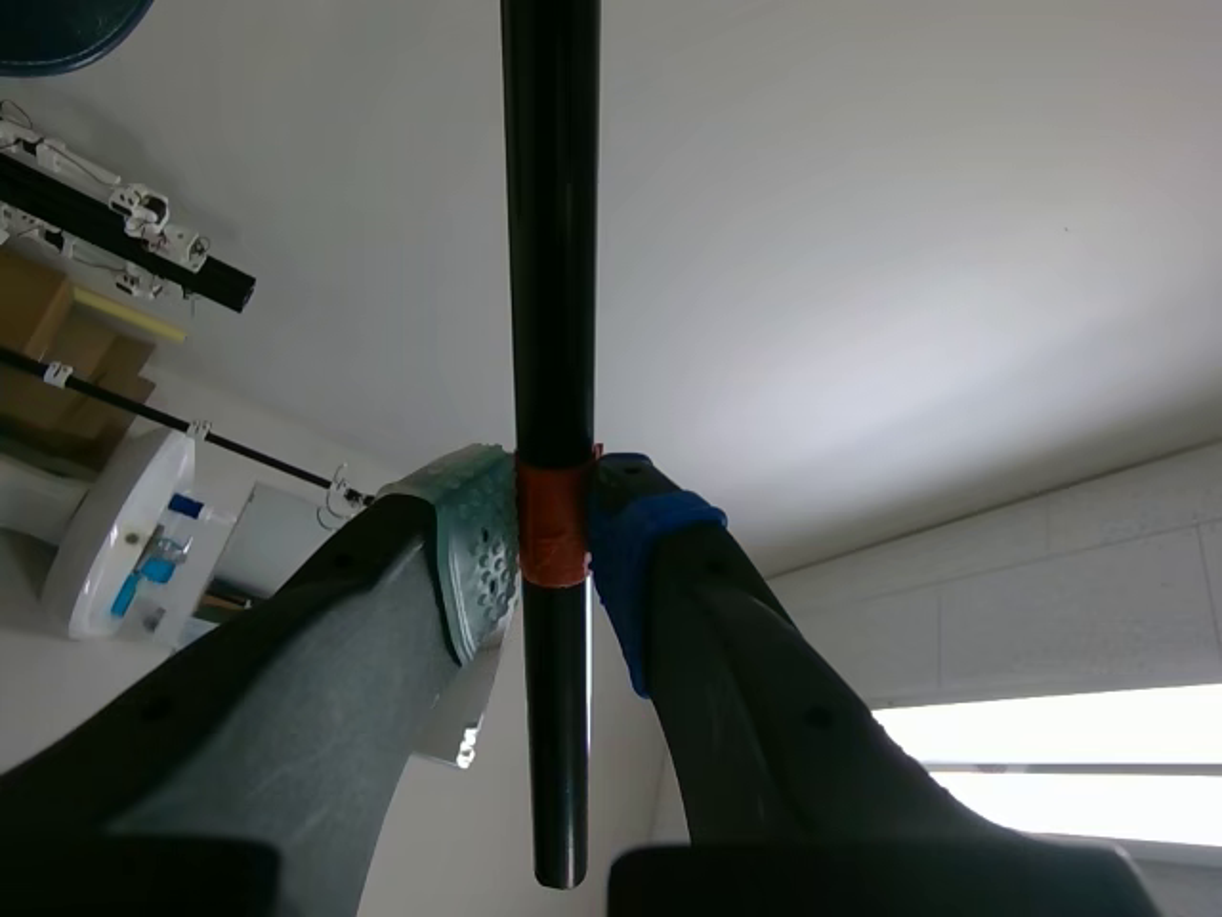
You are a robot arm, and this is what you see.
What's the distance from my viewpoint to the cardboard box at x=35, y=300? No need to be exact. 1.79 m
